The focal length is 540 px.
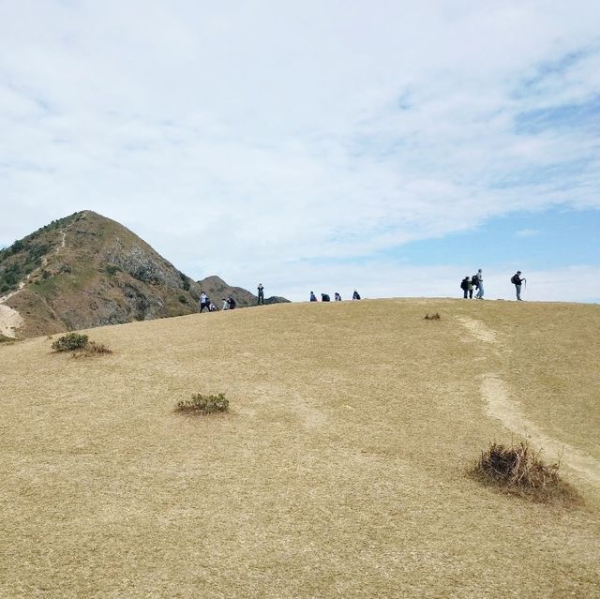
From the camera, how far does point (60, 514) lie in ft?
33.9

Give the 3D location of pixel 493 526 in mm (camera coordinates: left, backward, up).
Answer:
(-3866, -10750, -4531)

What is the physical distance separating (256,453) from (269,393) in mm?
5510

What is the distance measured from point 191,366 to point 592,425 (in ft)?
49.3

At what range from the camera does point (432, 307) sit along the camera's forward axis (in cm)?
3391

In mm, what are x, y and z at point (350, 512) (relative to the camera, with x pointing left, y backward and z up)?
(-1029, -11047, -4367)

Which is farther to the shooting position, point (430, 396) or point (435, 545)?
point (430, 396)

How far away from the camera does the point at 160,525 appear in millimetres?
10125

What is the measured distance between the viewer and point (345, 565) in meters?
8.99

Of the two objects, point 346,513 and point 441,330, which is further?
point 441,330

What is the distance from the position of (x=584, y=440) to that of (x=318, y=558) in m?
11.2

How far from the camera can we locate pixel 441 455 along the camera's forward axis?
14.5 m

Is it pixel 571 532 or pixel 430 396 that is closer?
pixel 571 532

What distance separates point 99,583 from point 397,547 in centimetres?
500

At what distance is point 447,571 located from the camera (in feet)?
29.4

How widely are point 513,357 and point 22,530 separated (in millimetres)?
21084

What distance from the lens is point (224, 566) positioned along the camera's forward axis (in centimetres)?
883

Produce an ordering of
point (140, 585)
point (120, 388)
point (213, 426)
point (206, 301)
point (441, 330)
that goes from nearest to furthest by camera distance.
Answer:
1. point (140, 585)
2. point (213, 426)
3. point (120, 388)
4. point (441, 330)
5. point (206, 301)

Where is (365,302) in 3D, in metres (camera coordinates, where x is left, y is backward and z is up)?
(-4.44, -36.66, -0.19)

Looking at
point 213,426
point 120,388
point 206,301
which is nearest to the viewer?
point 213,426

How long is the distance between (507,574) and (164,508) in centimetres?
646

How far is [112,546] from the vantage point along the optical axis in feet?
30.4

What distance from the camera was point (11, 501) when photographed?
35.3 feet
